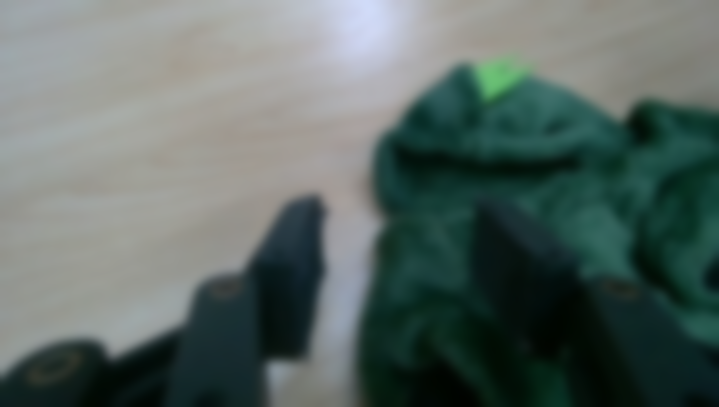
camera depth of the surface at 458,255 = 4.6 inches
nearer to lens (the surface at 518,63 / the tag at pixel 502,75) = the tag at pixel 502,75
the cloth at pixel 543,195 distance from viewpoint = 5.3 inches
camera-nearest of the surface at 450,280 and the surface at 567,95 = the surface at 450,280
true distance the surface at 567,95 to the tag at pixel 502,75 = 1.2 inches
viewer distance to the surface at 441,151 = 5.5 inches
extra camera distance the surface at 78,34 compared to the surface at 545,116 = 1.3 inches
